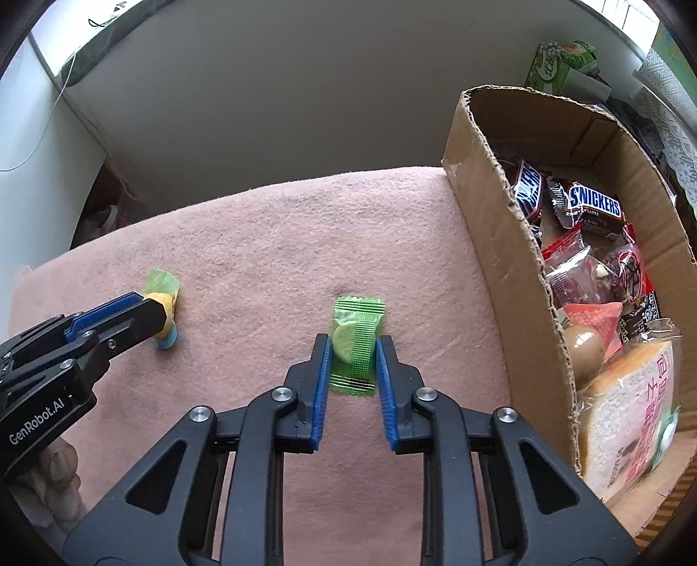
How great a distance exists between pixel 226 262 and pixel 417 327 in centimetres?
11.5

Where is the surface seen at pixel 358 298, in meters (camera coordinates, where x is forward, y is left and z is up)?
(0.135, -0.004, -0.011)

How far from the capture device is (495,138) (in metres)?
0.137

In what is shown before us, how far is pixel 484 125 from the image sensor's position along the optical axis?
12.8 cm

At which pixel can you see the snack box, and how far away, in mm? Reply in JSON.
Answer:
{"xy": [497, 244], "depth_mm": 105}

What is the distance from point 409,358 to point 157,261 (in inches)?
6.84

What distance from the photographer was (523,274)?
0.083m

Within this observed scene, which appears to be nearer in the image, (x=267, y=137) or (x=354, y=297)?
(x=354, y=297)

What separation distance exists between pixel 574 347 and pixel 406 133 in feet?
2.285

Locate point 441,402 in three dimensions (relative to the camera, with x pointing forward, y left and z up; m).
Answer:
(0.075, -0.029, -0.040)

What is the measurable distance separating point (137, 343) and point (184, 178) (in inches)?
28.74

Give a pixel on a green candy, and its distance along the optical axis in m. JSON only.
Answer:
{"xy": [355, 344], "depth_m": 0.122}

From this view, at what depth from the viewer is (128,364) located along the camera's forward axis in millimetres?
128

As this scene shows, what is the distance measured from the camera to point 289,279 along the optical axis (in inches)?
5.59

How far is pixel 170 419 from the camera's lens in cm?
11.6

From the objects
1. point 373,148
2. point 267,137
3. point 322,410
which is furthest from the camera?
point 373,148

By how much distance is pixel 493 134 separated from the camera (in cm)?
13.4

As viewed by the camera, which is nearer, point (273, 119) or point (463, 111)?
point (463, 111)

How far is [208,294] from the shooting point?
0.466 feet
